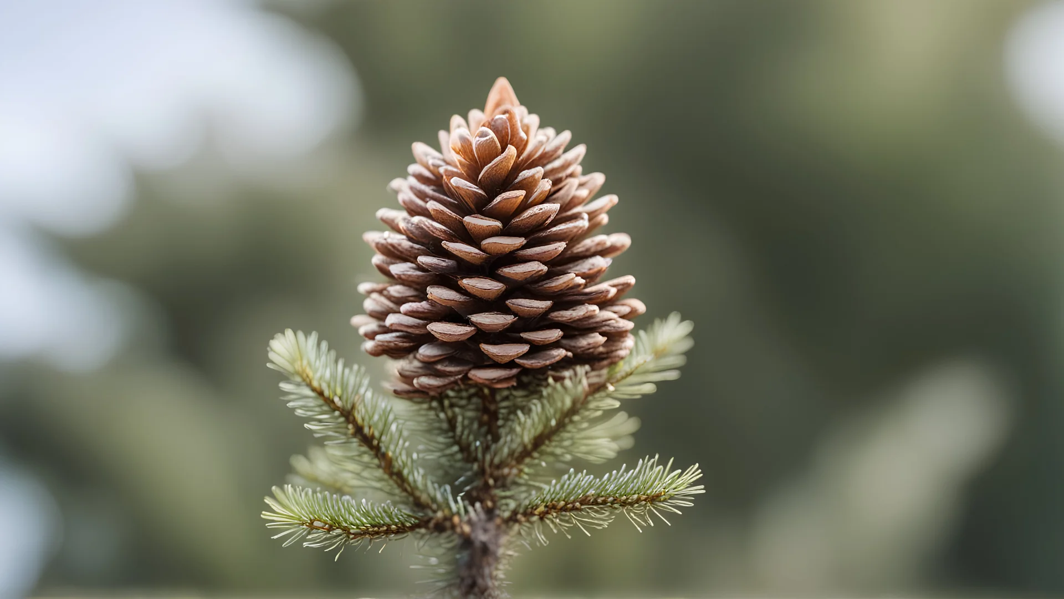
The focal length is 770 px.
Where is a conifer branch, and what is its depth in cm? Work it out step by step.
Position in the image: (587, 402)
Opposite edges: (500, 468), (691, 327)
Size in the image = √((691 − 500)² + (468 − 327)²) = 237 px
Actual size ≈ 4.8 cm
Depth = focal length × actual size ÷ size in the image = 770 × 4.8 ÷ 237 = 15.6 cm
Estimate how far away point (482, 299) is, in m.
0.136
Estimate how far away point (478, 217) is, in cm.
13.4
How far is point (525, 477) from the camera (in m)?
0.157
